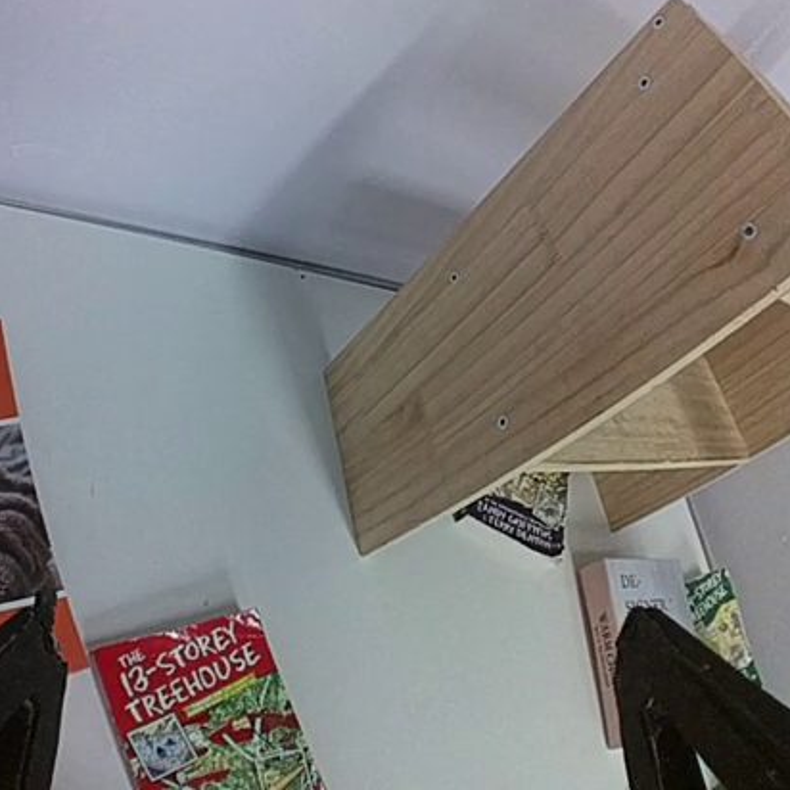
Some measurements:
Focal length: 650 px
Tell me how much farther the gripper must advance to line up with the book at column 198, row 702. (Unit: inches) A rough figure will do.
7 in.

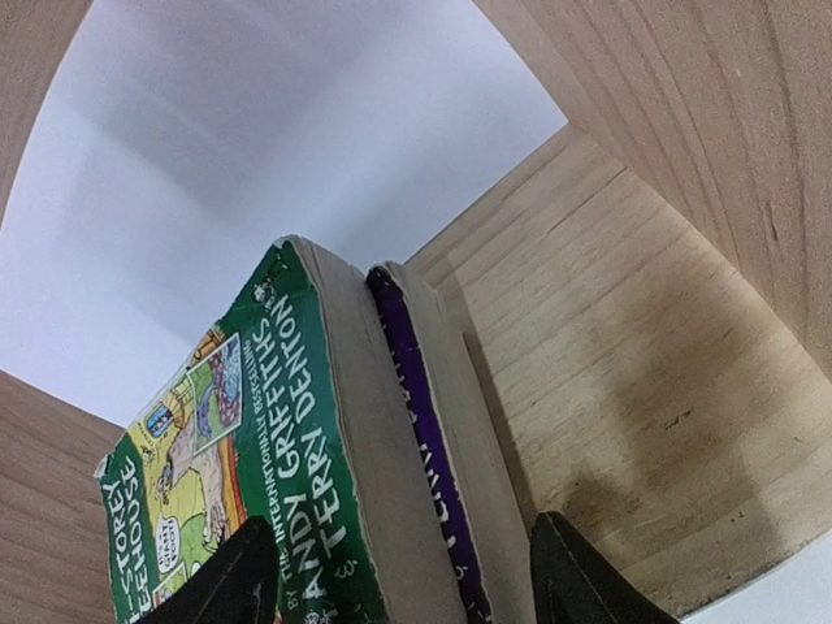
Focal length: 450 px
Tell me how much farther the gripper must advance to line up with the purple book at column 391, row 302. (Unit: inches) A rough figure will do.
3 in.

